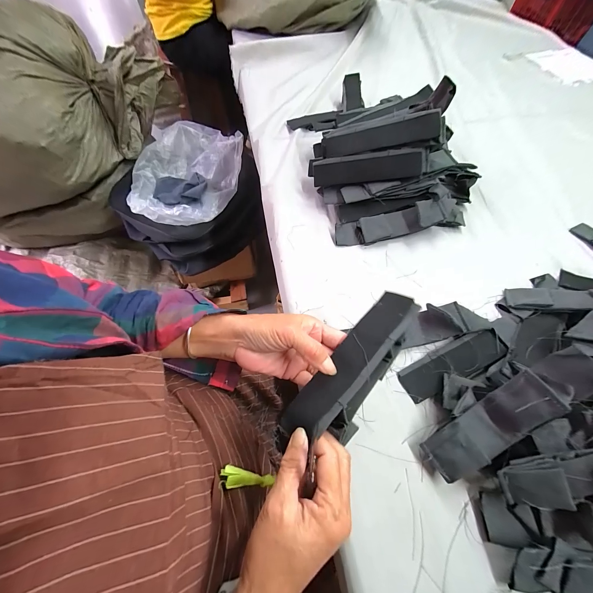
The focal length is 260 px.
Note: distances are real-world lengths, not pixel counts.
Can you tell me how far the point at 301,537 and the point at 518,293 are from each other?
18.10 inches

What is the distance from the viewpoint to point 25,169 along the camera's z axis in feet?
2.410

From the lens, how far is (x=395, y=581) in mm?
257

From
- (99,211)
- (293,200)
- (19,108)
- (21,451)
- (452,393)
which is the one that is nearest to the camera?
(21,451)

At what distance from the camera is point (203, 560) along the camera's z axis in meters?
0.218

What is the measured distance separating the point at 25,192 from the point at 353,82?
1.050 meters

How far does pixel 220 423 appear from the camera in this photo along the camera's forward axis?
0.313m

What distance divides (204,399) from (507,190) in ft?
2.389

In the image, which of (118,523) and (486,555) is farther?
(486,555)

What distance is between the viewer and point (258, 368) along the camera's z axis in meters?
0.268

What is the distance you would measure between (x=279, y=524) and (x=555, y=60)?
164.5 centimetres

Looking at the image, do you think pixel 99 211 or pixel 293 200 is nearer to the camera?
pixel 293 200

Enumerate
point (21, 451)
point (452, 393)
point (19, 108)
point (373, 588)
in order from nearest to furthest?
point (21, 451) → point (373, 588) → point (452, 393) → point (19, 108)

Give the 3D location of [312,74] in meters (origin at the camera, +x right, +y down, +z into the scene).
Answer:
(0.052, -0.723, 0.843)

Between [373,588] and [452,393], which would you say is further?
[452,393]

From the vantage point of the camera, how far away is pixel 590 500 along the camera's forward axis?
0.248 m

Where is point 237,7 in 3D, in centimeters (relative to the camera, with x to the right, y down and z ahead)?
(-21.6, -105.5, 94.3)

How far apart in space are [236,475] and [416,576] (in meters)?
0.206

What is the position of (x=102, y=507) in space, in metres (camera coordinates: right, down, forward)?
(-0.105, 0.114, 0.141)

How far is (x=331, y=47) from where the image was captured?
90.4 centimetres

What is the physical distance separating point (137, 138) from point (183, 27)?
1.676 feet

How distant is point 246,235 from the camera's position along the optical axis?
2.945 feet

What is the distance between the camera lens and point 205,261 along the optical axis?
0.888 metres
